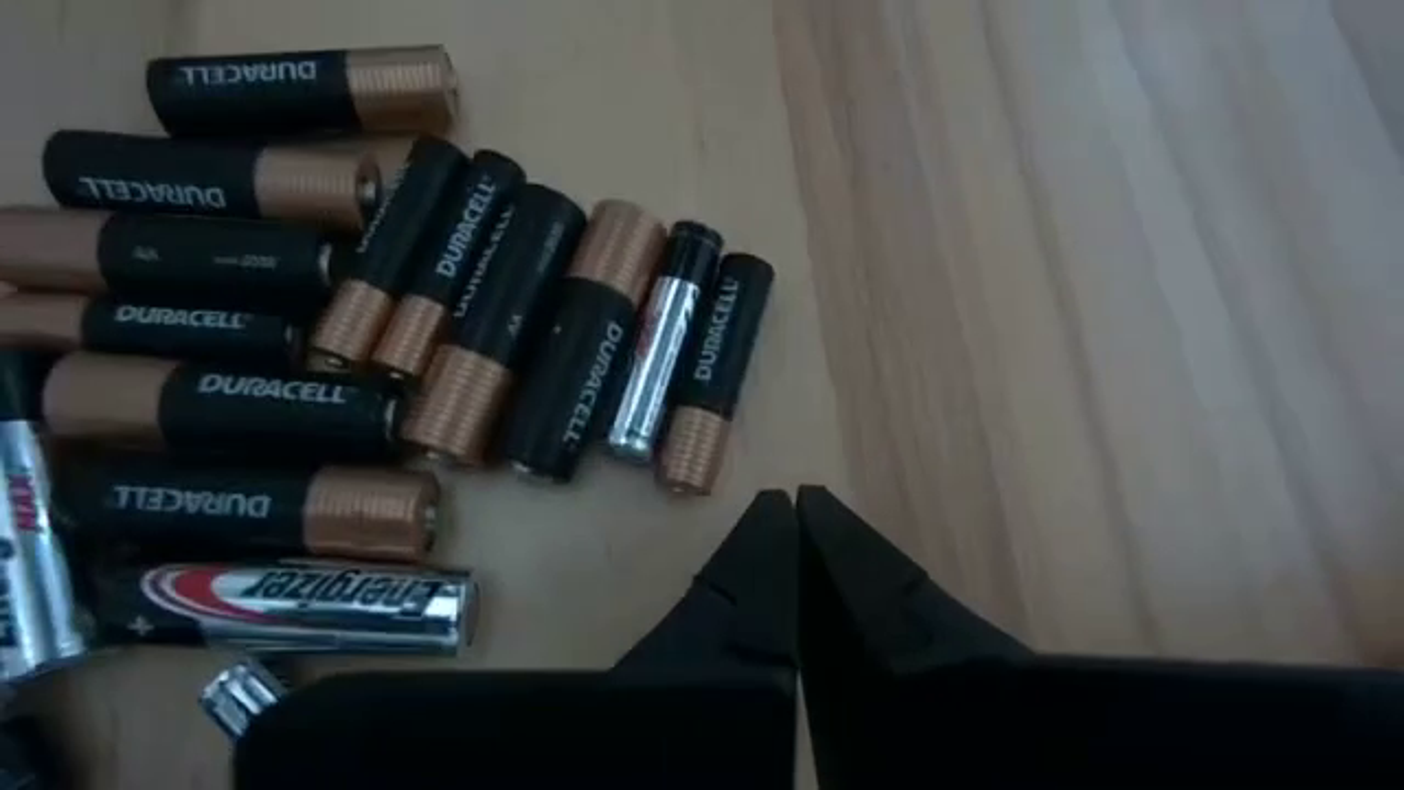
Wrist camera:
> Were the small black-and-copper battery at x=455, y=407 exchanged with an item placed at the very middle of the picture, in which direction, left or right, would the item be carried?
left
> If you covered the left half of this photo with your hand, would most of the small black-and-copper battery at x=455, y=407 still be visible?
no
